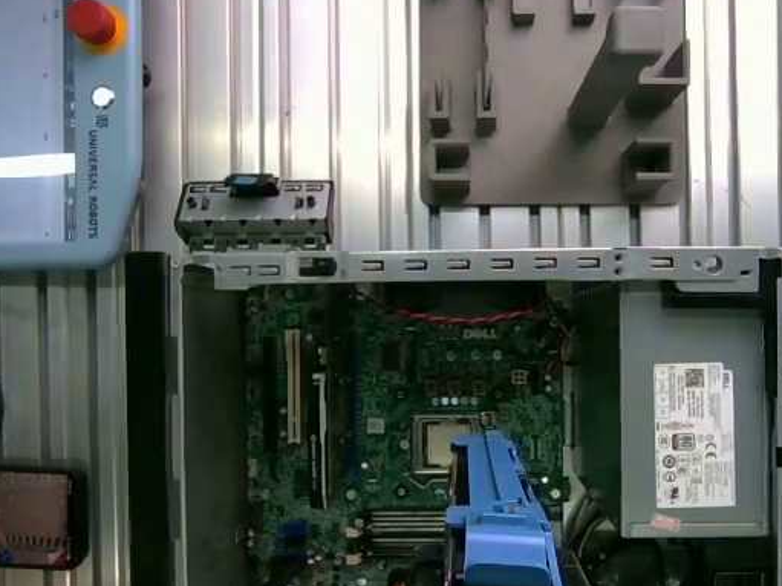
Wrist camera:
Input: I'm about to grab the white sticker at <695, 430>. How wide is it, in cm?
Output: Edge to edge, the white sticker at <695, 430> spans 4 centimetres.
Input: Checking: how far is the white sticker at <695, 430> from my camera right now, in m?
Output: In this image, the depth of the white sticker at <695, 430> is roughly 0.32 metres.
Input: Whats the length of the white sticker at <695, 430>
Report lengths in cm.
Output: Measured end to end, the white sticker at <695, 430> is approximately 8 centimetres.
